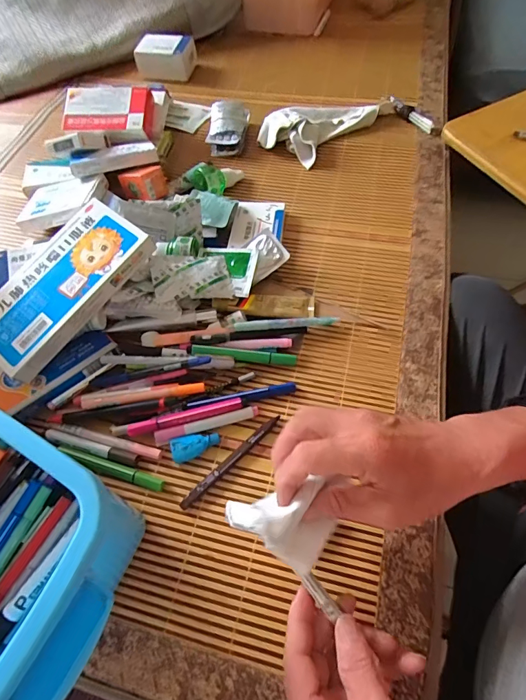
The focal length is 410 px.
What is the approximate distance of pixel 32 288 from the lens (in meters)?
0.47

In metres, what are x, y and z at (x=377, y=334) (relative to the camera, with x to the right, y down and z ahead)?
(0.139, -0.019, 0.498)

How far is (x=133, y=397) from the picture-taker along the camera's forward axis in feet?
1.48

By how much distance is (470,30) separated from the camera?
1024 millimetres

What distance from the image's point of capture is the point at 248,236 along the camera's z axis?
1.858 feet

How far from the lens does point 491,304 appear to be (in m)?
0.52

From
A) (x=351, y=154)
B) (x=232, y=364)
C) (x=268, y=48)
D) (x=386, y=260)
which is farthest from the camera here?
(x=268, y=48)

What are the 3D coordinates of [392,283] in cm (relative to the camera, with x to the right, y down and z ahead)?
(16.8, -8.6, 53.3)

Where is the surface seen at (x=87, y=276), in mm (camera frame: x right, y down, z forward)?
(-197, -82, 459)

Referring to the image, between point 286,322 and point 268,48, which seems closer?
point 286,322

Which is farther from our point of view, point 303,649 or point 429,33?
point 429,33

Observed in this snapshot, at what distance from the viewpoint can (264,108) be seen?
0.78 m

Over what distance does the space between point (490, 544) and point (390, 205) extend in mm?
466

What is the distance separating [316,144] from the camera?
68.0 centimetres

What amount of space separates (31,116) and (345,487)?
0.90 metres

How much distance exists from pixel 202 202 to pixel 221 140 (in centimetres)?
18.5

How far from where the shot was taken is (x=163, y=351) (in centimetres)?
47.6

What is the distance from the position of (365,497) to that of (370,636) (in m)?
0.11

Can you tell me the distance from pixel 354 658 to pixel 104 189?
2.095 feet

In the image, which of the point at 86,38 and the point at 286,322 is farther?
the point at 86,38

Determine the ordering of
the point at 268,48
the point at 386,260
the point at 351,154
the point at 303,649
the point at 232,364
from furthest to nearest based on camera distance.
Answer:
the point at 268,48
the point at 351,154
the point at 386,260
the point at 232,364
the point at 303,649

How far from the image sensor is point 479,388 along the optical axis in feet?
1.57

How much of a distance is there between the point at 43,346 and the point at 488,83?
3.841 ft
